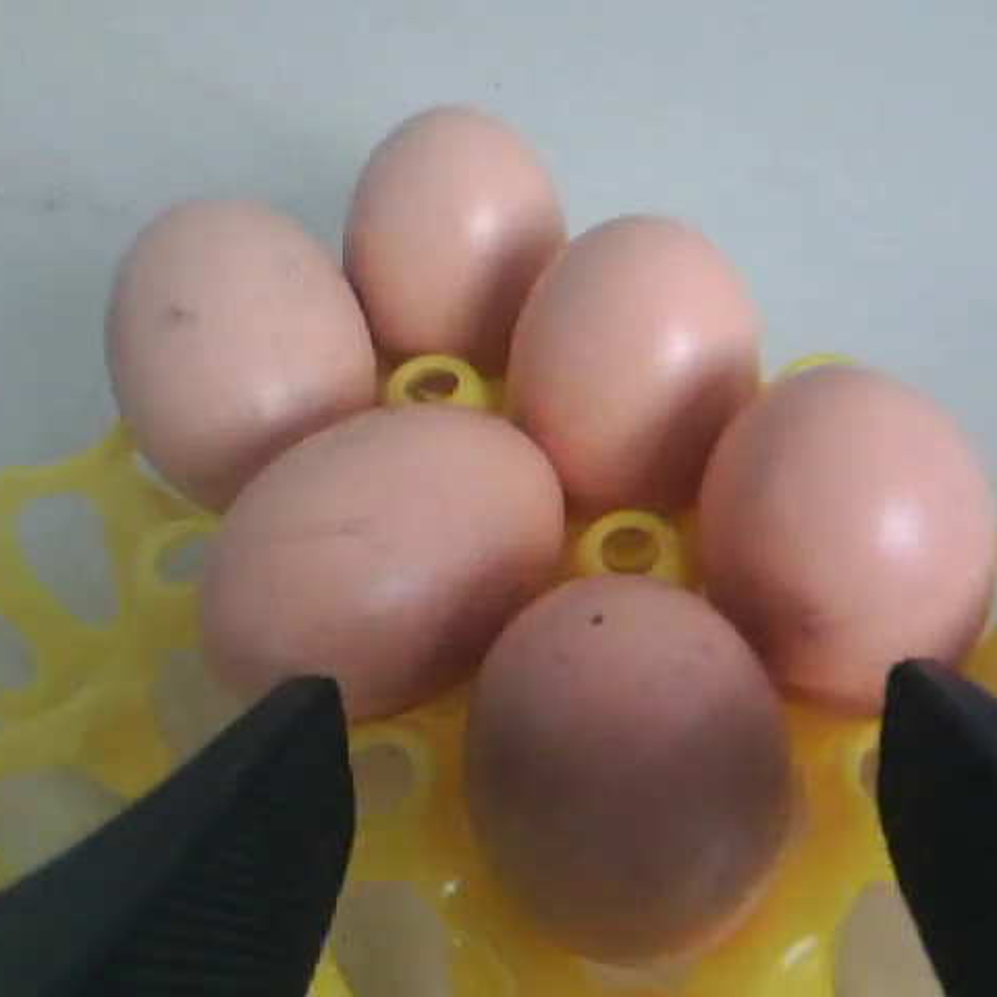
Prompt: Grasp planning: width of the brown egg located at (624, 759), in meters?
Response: My estimate is 0.042 m.

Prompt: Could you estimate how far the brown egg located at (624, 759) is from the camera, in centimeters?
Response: Close to 11.3 cm.

